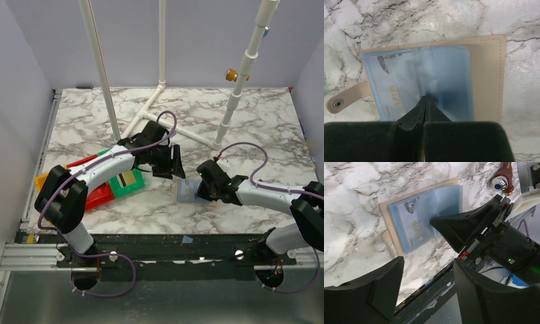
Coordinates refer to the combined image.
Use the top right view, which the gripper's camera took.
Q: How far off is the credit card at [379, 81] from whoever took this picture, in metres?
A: 0.164 m
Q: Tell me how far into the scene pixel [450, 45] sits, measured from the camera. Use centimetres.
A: 12.3 cm
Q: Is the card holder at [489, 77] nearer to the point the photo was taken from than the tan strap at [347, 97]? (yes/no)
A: Yes
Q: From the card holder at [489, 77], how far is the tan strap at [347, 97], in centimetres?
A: 16.8 cm
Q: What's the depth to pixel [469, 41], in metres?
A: 0.116 m
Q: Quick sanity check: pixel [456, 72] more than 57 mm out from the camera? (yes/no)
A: Yes
